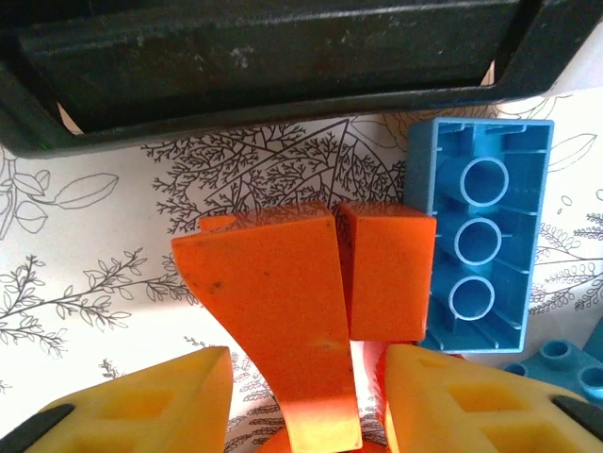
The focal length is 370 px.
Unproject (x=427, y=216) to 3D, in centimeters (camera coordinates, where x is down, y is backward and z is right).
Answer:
(-0.3, -8.8, 2.9)

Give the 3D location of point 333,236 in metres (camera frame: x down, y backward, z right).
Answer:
(0.002, -0.084, 0.006)

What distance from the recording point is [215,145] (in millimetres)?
110

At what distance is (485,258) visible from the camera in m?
0.098

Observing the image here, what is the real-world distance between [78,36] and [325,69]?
4.4 cm

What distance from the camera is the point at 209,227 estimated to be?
110 millimetres

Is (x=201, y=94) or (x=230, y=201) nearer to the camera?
(x=201, y=94)

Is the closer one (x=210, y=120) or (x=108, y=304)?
(x=210, y=120)

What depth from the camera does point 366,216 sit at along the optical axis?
0.086 m

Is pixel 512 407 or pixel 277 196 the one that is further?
pixel 277 196

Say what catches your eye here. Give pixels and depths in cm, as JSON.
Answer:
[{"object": "black container", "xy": [264, 75], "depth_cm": 7.2}, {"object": "curved orange lego", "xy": [283, 311], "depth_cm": 8.7}, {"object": "upturned blue lego", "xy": [480, 245], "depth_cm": 10.1}]

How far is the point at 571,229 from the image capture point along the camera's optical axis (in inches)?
4.81

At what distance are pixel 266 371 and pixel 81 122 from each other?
0.069 m

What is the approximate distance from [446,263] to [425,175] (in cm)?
2.9

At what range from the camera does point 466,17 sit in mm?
67

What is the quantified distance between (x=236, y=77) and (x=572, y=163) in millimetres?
111

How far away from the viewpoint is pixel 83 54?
63 millimetres

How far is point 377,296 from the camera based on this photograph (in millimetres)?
89
